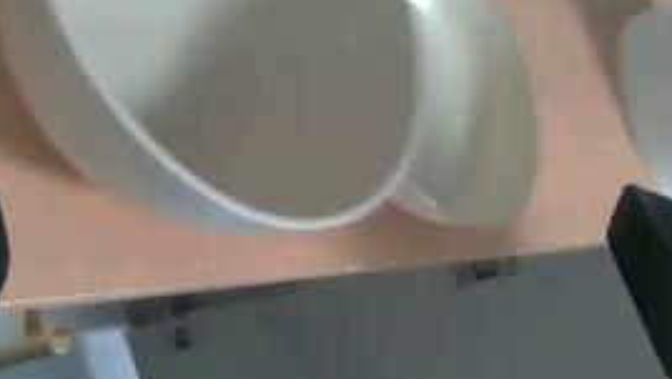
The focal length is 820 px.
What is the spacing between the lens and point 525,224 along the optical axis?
436 mm

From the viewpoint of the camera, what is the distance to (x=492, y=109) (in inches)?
16.87

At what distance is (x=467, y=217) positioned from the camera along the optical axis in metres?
0.373

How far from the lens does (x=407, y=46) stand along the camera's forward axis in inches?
11.01

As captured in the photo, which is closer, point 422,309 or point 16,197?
point 16,197

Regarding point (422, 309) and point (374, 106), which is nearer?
point (374, 106)

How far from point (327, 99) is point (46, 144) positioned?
0.098 meters

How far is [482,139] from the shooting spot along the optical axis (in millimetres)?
422

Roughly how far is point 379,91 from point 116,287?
0.108m

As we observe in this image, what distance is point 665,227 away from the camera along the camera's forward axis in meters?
0.117

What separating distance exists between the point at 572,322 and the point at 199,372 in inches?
17.03

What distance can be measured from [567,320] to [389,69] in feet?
1.317

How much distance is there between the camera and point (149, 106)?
260 mm

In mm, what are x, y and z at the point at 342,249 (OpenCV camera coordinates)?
(2, 23, 313)

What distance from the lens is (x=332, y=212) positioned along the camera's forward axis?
9.16 inches

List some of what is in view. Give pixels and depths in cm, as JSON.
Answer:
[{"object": "bowl", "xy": [204, 33], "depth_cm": 27.8}, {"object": "dish", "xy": [472, 81], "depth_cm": 42.8}]

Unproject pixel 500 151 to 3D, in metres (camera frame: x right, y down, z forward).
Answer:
(0.080, -0.018, 0.420)
